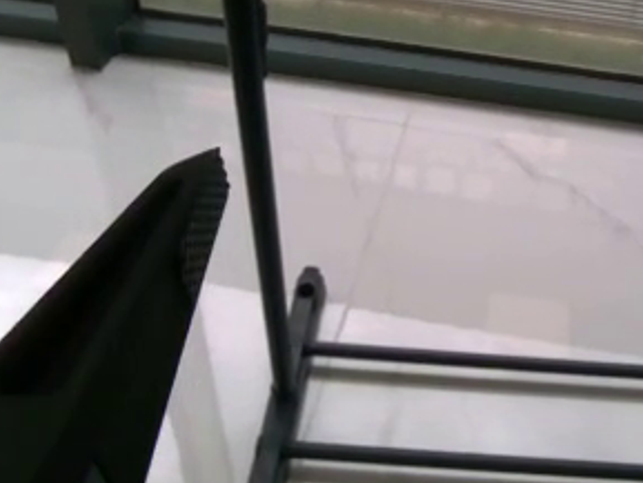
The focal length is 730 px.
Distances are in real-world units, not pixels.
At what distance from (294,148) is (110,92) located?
1.253 feet

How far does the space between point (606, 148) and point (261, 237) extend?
841mm

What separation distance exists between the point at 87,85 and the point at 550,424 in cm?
102.3

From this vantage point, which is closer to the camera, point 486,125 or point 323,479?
point 323,479

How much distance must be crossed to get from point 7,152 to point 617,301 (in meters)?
0.992

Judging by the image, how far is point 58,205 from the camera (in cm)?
116.9

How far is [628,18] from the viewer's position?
1.263 metres

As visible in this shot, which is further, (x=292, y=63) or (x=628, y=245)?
(x=292, y=63)

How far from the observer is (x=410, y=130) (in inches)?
50.60

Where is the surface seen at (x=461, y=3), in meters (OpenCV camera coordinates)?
(0.267, -0.454, 1.333)

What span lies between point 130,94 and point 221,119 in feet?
0.639

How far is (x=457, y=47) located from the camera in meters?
1.384

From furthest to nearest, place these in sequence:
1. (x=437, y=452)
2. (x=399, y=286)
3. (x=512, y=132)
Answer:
(x=512, y=132) > (x=399, y=286) > (x=437, y=452)

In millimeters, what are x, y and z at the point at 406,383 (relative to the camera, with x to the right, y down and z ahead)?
(108, 178, 911)

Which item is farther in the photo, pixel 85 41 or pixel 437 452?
pixel 85 41

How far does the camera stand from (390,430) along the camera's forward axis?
86.8cm

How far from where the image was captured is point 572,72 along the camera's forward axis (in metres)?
1.332

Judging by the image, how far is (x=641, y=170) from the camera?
3.898 ft

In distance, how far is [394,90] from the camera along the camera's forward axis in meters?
1.371

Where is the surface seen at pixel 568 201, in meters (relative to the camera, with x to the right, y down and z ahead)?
(0.404, -0.064, 1.139)

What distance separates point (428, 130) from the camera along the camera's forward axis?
128.4 centimetres

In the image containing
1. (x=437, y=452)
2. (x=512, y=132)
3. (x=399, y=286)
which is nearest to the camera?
(x=437, y=452)

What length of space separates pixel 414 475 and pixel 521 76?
79.6 centimetres
